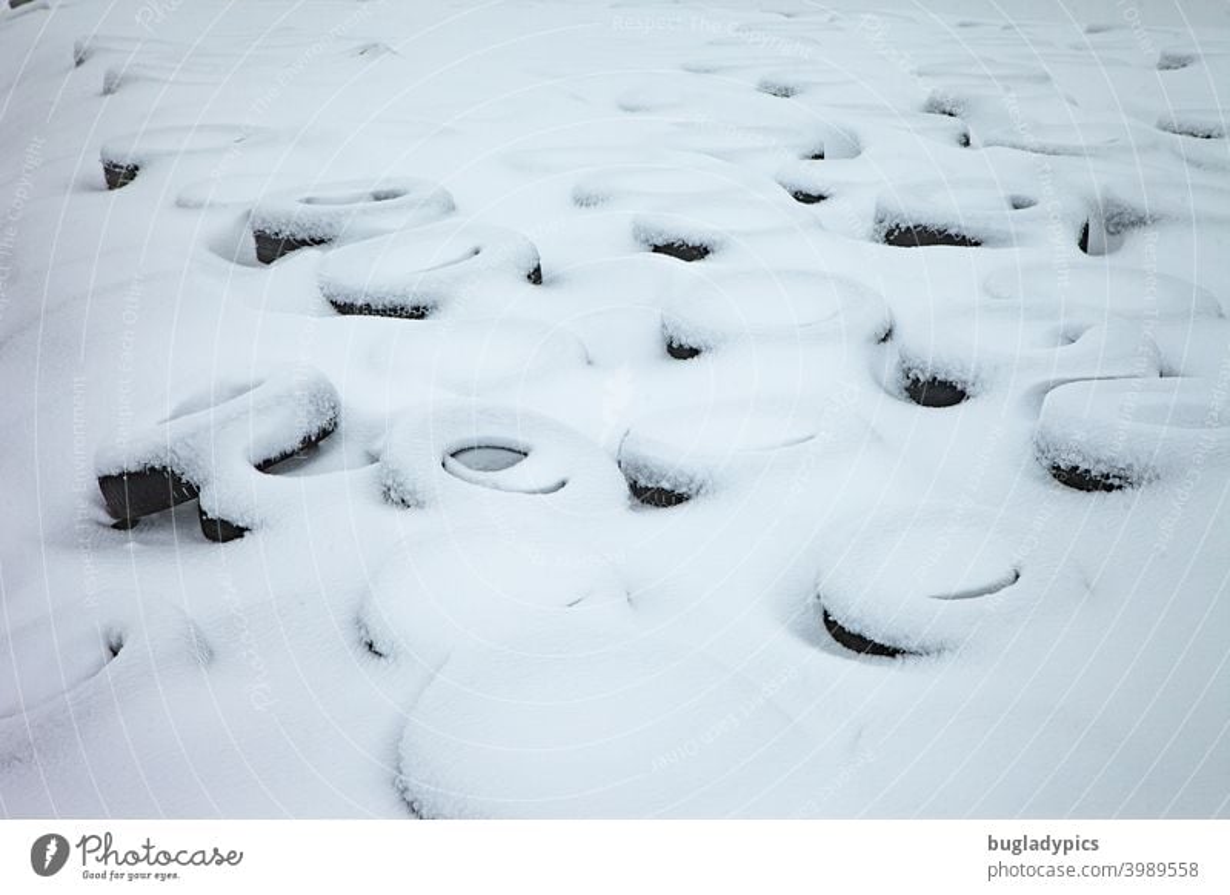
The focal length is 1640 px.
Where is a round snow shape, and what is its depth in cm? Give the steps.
Position in the image: (598, 734)
Edge pixels: (405, 731), (814, 746)
Size in pixels = √((814 - 405)² + (746 - 731)²) = 409 px
True size ≈ 73.8 cm
Depth = focal length · true size / size in pixels = 1640 · 73.8 / 409 = 295.9 cm
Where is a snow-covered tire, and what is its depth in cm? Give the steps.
Position in the image: (1009, 356)
Edge pixels: (886, 362), (1156, 349)
Size in pixels = √((1156 - 886)² + (362 - 349)²) = 270 px
True size ≈ 61.4 cm
Depth = focal length · true size / size in pixels = 1640 · 61.4 / 270 = 372.9 cm
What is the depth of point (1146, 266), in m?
4.092
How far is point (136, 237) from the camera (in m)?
4.251
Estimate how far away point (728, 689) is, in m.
3.016
